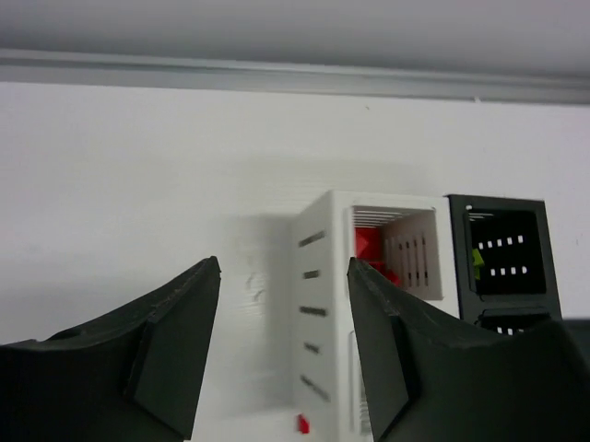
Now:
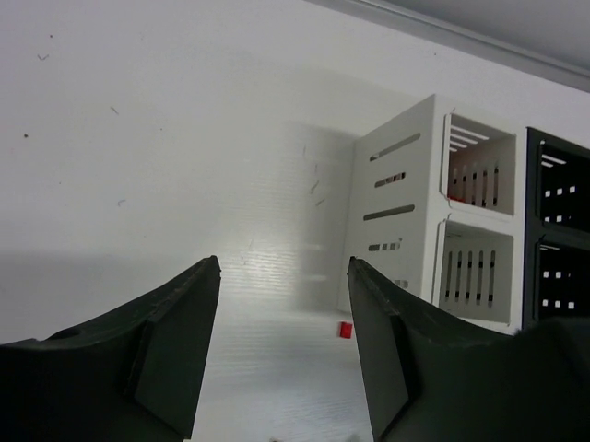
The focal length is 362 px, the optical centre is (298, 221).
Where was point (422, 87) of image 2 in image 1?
[358, 147]
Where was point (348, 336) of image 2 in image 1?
[306, 430]
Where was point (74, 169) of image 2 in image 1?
out of view
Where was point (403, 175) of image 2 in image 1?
[318, 273]
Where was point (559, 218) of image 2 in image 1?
[514, 272]
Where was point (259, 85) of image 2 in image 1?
[179, 188]
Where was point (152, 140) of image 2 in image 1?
[76, 270]
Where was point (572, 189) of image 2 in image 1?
[520, 238]
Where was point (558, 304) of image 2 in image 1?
hidden
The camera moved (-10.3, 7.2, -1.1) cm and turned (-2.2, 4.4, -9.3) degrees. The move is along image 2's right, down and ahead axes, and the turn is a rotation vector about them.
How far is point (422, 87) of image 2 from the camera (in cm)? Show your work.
Same point in image 1: (358, 147)
Lens distortion: small
Without the rotation = (358, 147) rotated by (2.2, -4.4, 9.3) degrees = (342, 142)
Shift in x = 342 − 422 = -80 px
Pixels from centre = 342 − 298 = 44 px
Depth = (focal length × move right − pixels from centre × move ahead) ÷ shift = (362 × (-10.3) − 44 × (-1.1)) ÷ (-80) = (-3728.6 − (-48.4)) ÷ (-80) = -3680.2 ÷ (-80) = 46.0 cm
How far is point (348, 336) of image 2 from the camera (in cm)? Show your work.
Same point in image 1: (306, 430)
Lens distortion: small
Without the rotation = (306, 430) rotated by (2.2, -4.4, 9.3) degrees = (246, 409)
Shift in x = 246 − 348 = -102 px
Pixels from centre = 246 − 298 = -52 px
Depth = (focal length × move right − pixels from centre × move ahead) ÷ shift = (362 × (-10.3) − (-52) × (-1.1)) ÷ (-102) = (-3728.6 − 57.2) ÷ (-102) = -3785.8 ÷ (-102) = 37.1 cm
